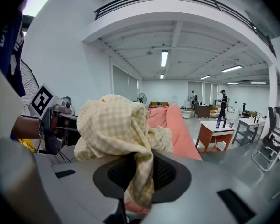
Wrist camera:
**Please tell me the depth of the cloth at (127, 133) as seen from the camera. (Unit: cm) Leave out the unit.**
8.8

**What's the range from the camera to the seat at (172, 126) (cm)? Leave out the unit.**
62.3

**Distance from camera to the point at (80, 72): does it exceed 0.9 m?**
Yes.

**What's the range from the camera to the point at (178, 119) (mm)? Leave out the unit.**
608

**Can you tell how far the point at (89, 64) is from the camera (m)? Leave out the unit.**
1.365

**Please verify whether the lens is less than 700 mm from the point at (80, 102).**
No.

